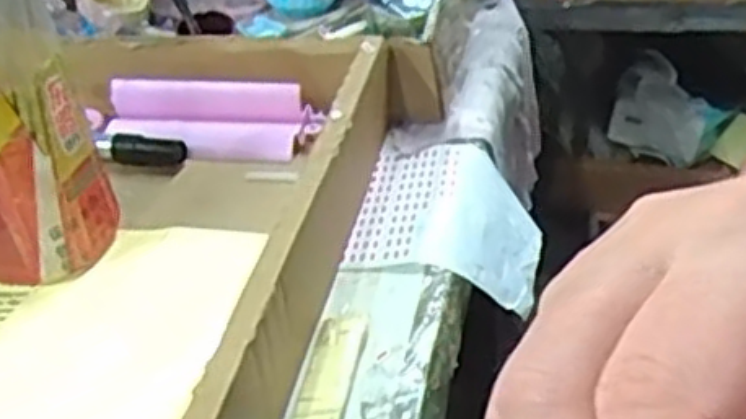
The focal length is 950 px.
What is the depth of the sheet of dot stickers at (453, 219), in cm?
49.6
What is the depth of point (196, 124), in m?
0.524
